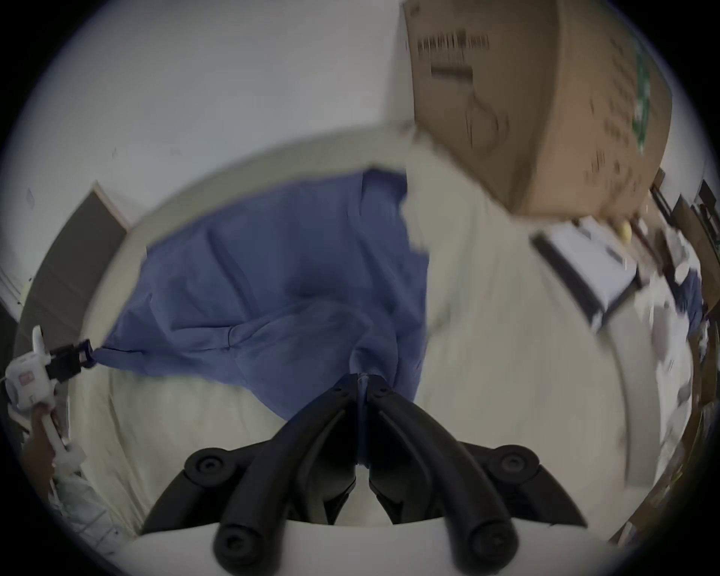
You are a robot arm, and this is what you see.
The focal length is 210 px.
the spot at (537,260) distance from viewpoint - 21 centimetres
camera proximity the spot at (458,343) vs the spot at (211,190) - the spot at (458,343)
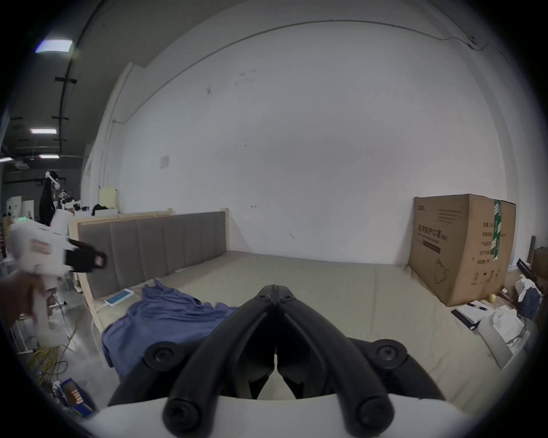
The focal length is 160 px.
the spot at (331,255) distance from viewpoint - 114 centimetres
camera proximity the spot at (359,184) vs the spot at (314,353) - the spot at (314,353)
